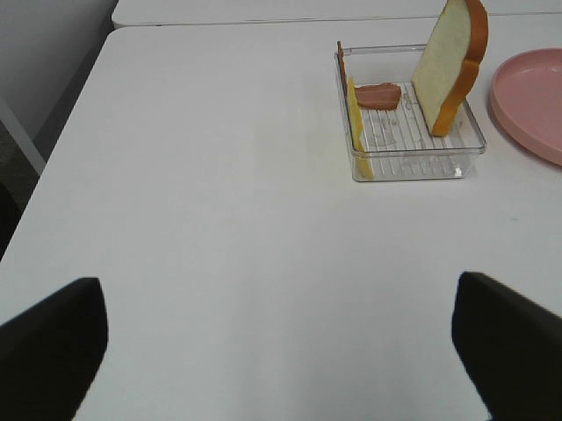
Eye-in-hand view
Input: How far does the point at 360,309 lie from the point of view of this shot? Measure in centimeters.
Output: 37.4 centimeters or so.
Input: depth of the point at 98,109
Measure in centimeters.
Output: Its depth is about 56.3 centimeters.
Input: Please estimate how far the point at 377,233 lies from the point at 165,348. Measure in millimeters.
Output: Somewhere around 219 millimeters.
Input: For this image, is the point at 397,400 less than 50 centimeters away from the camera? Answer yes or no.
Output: yes
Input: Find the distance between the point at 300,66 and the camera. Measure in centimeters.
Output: I'd say 61.2 centimeters.
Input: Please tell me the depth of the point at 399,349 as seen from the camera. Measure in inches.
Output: The camera is 13.8 inches from the point at 399,349.
